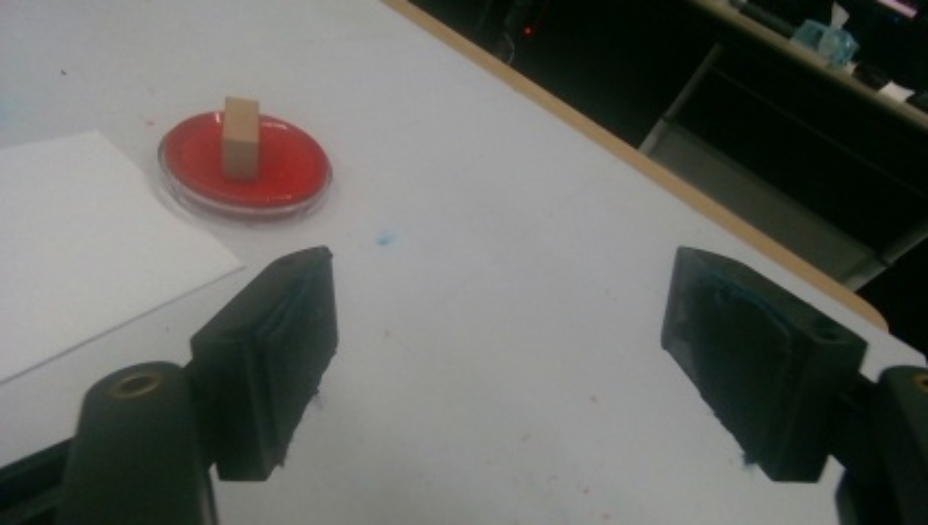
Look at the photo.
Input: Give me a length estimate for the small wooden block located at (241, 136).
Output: 3.9 centimeters
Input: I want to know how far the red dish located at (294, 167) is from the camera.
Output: 24.2 centimeters
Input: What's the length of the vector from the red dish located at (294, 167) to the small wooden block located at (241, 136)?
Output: 3.5 centimeters
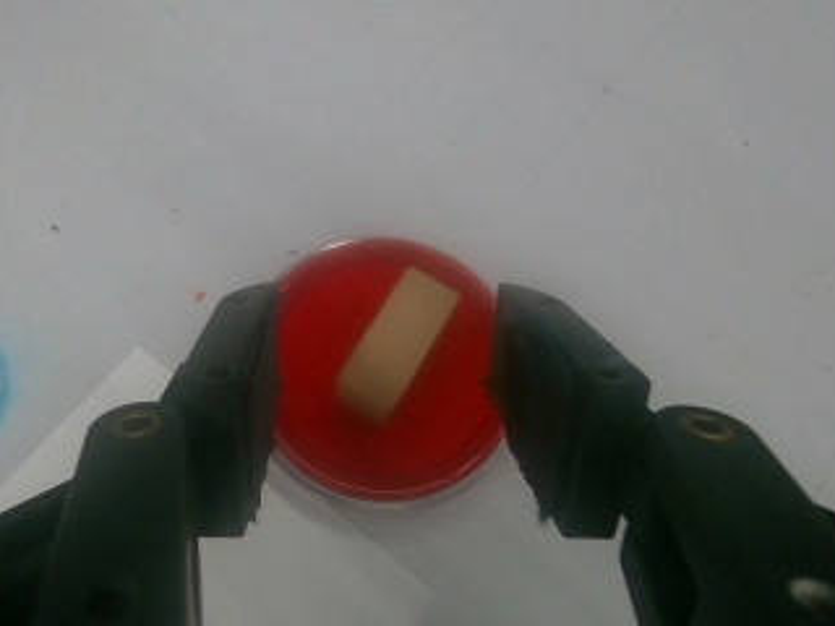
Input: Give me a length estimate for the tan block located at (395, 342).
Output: 3.8 centimeters
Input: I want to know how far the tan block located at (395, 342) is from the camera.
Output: 13.6 centimeters
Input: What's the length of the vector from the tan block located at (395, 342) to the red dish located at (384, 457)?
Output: 3.3 centimeters
